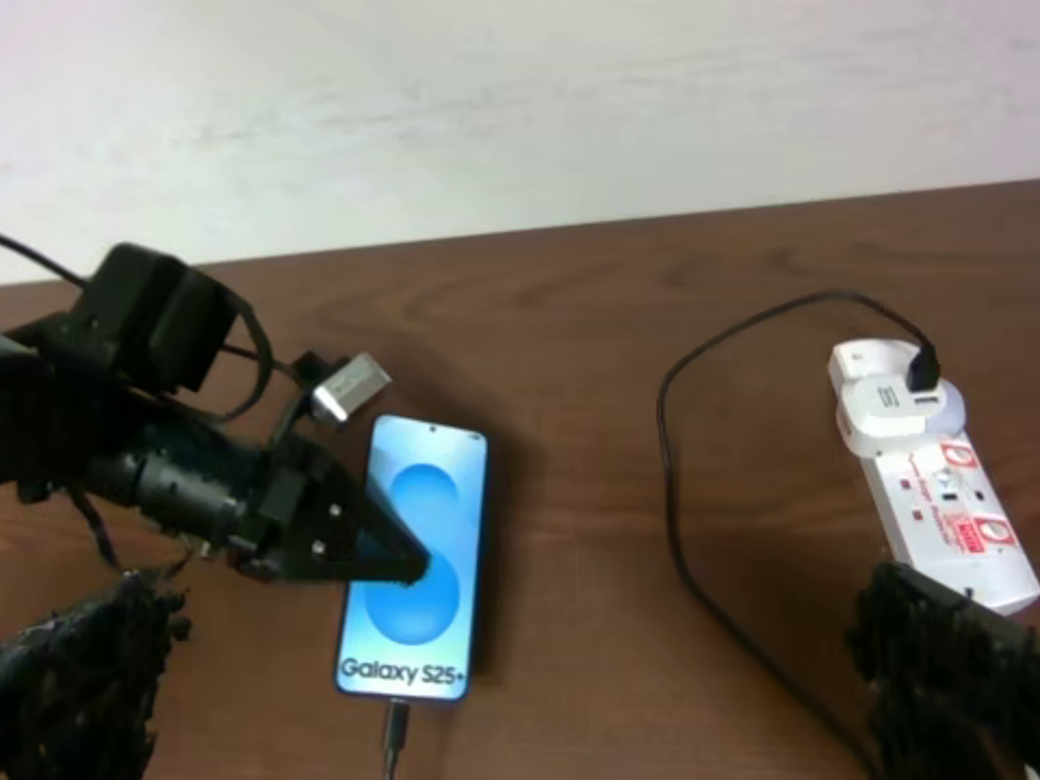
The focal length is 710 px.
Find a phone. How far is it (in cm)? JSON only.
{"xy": [408, 620], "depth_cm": 38.2}
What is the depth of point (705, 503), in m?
0.48
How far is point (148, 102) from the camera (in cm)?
62.7
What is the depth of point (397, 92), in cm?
60.7
